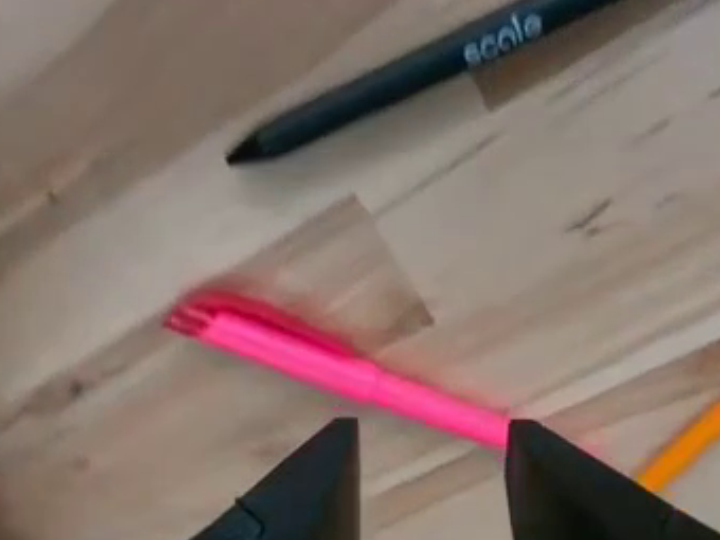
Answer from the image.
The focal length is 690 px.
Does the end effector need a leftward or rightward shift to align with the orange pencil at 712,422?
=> right
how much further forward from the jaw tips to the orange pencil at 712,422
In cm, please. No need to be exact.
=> roughly 8 cm
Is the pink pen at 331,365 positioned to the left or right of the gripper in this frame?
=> left
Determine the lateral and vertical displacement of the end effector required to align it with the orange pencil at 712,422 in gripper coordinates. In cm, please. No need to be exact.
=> 9 cm to the right; 4 cm down
